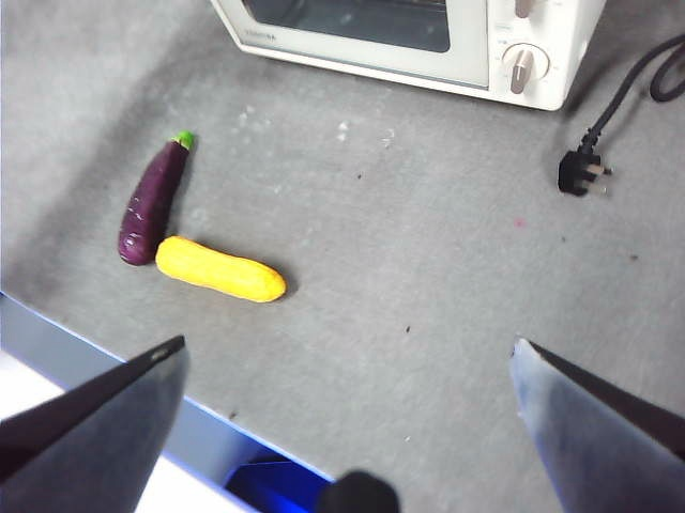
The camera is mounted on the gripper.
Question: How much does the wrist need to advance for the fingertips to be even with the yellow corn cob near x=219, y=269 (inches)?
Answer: It's 11.2 in.

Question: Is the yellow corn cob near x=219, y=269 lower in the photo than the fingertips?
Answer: No.

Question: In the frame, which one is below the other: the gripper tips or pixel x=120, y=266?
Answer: The gripper tips appear below pixel x=120, y=266 in the frame.

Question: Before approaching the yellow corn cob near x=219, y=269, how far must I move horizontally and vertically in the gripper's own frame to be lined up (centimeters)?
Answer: Go 11.7 cm to the left and 9.7 cm down.

